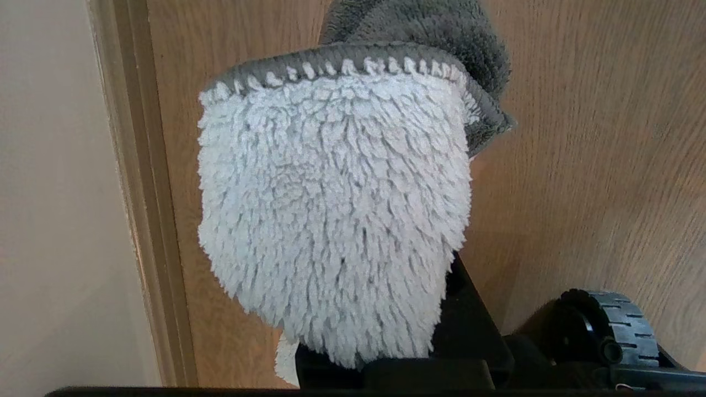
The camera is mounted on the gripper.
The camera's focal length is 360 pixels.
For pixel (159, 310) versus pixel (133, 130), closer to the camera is pixel (133, 130).
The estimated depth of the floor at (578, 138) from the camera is 45.1 centimetres.
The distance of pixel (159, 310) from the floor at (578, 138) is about 60.0 centimetres.
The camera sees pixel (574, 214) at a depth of 49.2 centimetres.
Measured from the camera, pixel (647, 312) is 54.9 centimetres away.
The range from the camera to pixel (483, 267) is 52.9 centimetres.
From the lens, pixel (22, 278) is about 29.8 centimetres away.
